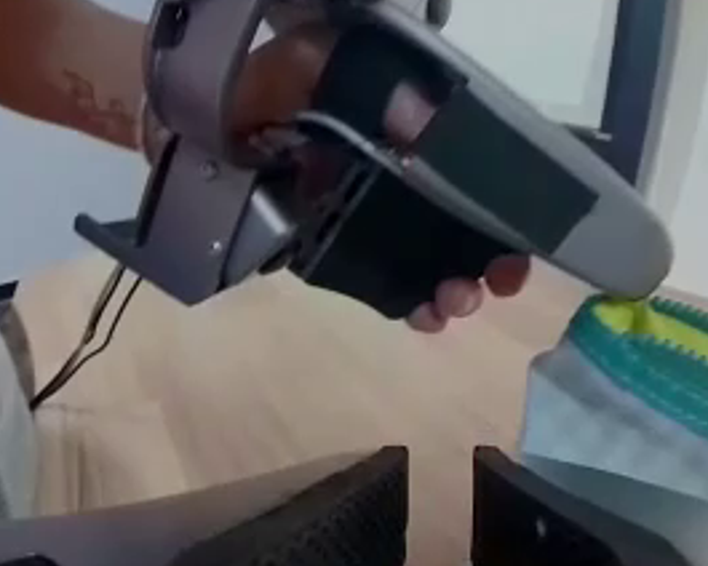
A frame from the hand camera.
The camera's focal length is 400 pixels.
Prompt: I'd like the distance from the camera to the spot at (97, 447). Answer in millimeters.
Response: Looks like 264 millimeters.

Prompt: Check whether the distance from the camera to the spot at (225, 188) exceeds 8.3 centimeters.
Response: Yes

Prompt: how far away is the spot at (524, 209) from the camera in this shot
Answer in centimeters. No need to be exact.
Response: Around 10 centimeters.

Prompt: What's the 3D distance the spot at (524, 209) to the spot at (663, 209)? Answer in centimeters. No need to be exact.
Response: Somewhere around 90 centimeters.

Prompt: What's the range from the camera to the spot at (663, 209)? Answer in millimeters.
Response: I'd estimate 724 millimeters.

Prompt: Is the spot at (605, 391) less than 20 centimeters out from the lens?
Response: Yes

